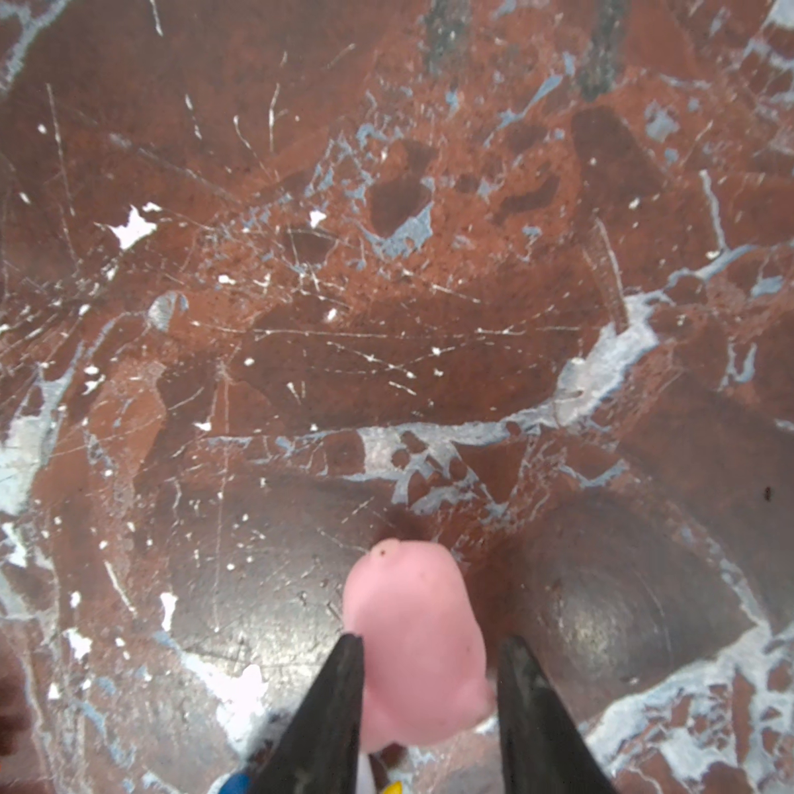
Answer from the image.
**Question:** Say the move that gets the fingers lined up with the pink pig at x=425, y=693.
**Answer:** right: 0.001 meters and down: 0.010 meters

